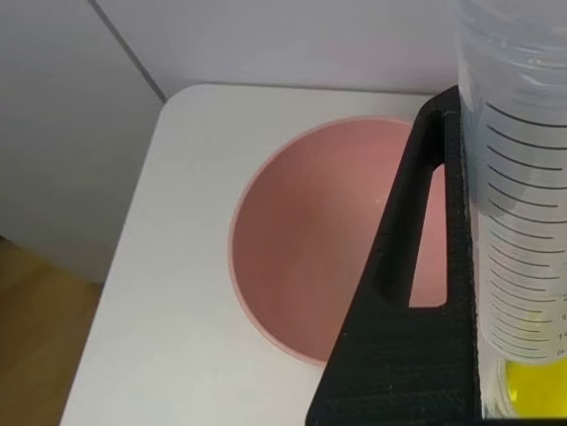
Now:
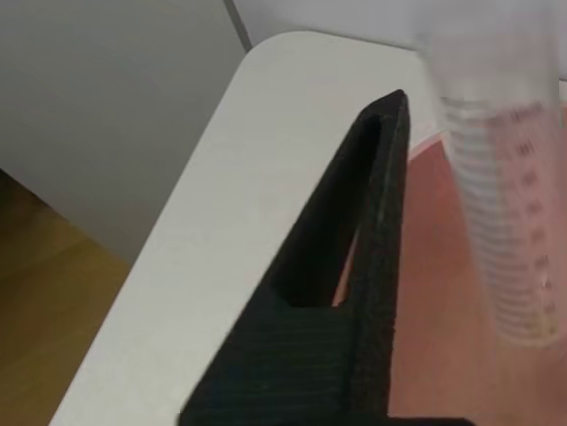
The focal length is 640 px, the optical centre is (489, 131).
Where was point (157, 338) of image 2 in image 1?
[139, 294]
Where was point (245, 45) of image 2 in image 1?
[161, 98]
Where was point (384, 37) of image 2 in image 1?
[255, 82]
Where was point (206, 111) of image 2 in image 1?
[140, 144]
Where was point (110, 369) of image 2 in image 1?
[113, 316]
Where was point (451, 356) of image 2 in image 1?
[317, 272]
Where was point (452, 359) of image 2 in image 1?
[318, 273]
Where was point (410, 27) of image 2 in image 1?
[270, 75]
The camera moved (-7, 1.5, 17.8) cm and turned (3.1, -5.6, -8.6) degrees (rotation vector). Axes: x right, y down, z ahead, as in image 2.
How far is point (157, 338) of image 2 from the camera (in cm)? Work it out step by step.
In image 1: (139, 294)
Lens distortion: small
Without the rotation = (139, 294) rotated by (-3.1, 5.6, 8.6) degrees = (191, 274)
Disparity in y = 274 - 338 = -64 px
Pixels from centre = 274 - 131 = 143 px
Depth = (focal length · move down - pixels from centre · move ahead) / disparity = (640 · 1.5 - 143 · 17.8) / (-64) = (960 - 2545.4) / (-64) = -1585.4 / (-64) = 24.8 cm
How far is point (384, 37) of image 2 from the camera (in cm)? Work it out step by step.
In image 1: (255, 82)
Lens distortion: small
Without the rotation = (255, 82) rotated by (-3.1, 5.6, 8.6) degrees = (331, 89)
Disparity in x = 331 - 384 = -53 px
Pixels from centre = 331 - 489 = -158 px
Depth = (focal length · move right - pixels from centre · move ahead) / disparity = (640 · (-7) - (-158) · 17.8) / (-53) = (-4480 - (-2812.4)) / (-53) = -1667.6 / (-53) = 31.5 cm
